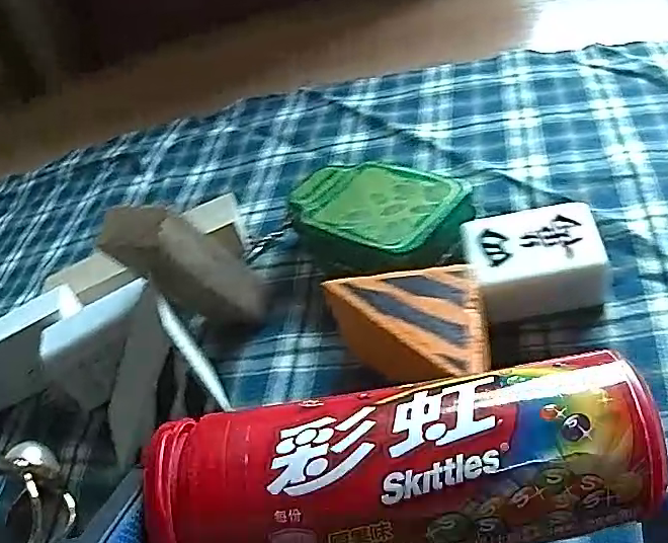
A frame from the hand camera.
From the lens, the spot at column 249, row 245 is about 23.7 centimeters away.
The difference in camera distance, the spot at column 222, row 53 minus the spot at column 453, row 167, is 19.5 centimeters.
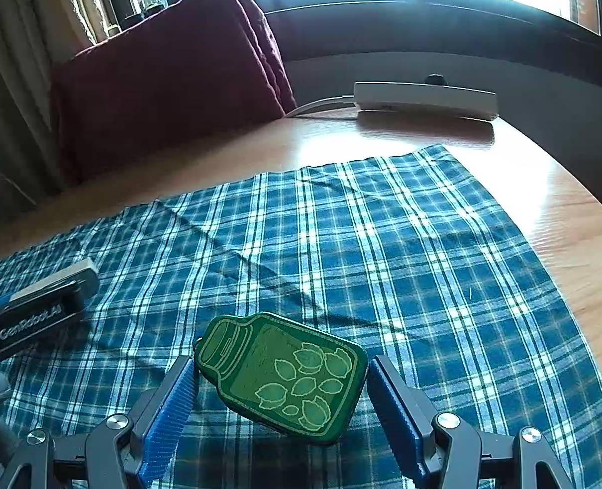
From the lens, the spot at column 91, row 420 is about 12.4 centimeters away.
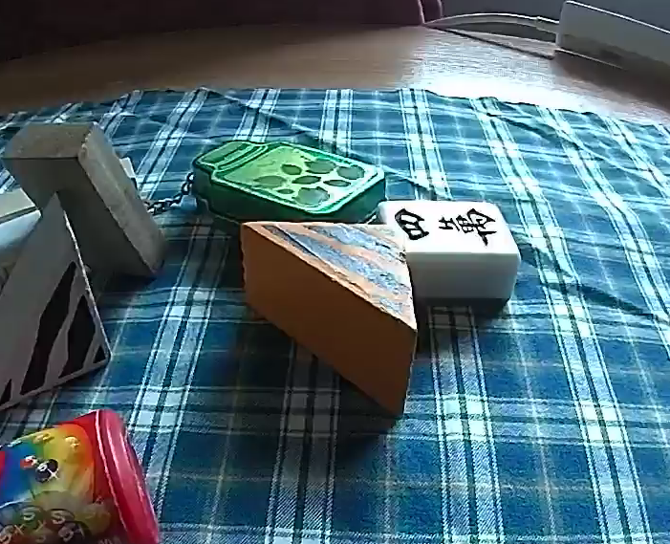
From the lens, the spot at column 162, row 97 is about 30.9 centimeters away.
